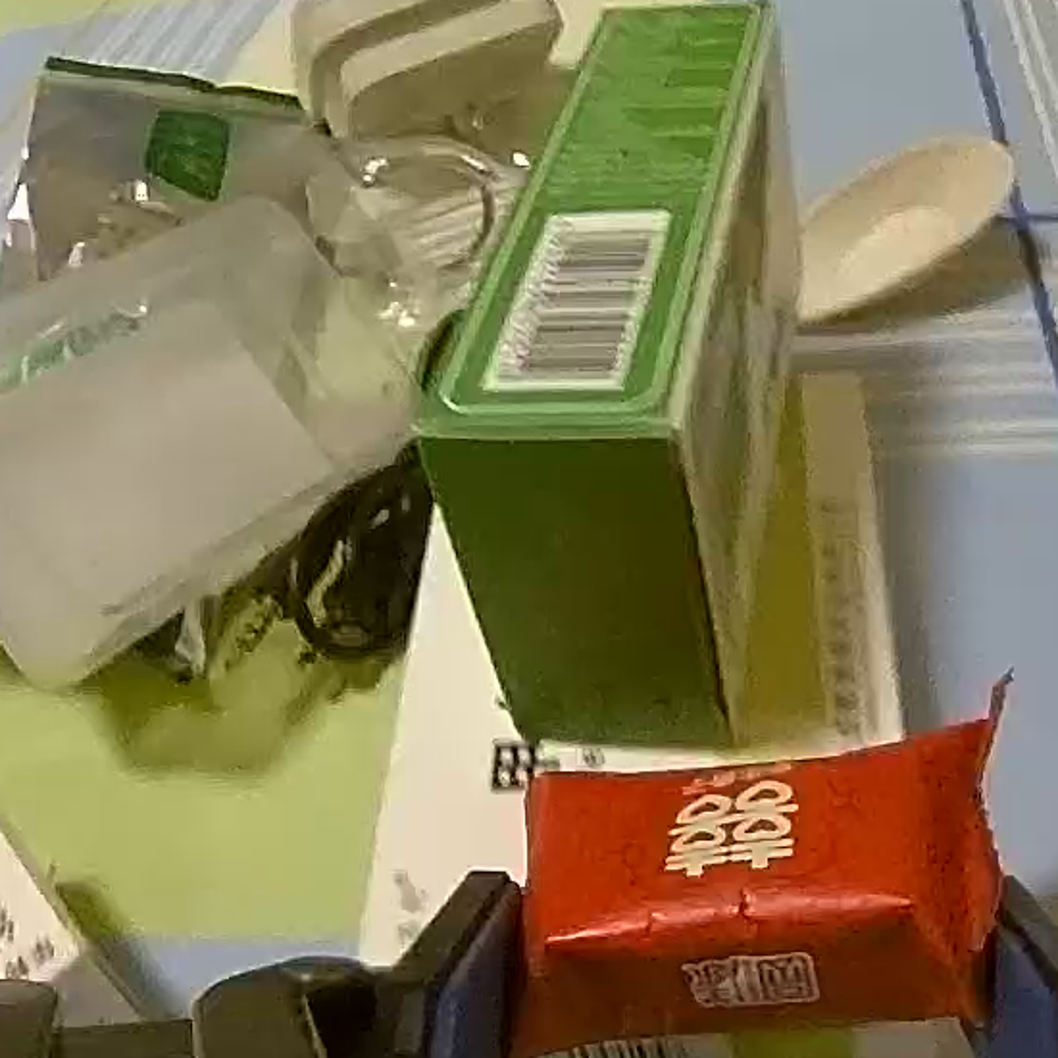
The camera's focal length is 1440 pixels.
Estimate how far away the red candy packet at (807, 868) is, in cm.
13.7
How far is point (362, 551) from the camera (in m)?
0.242
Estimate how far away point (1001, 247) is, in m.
0.311
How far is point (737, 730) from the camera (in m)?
0.194
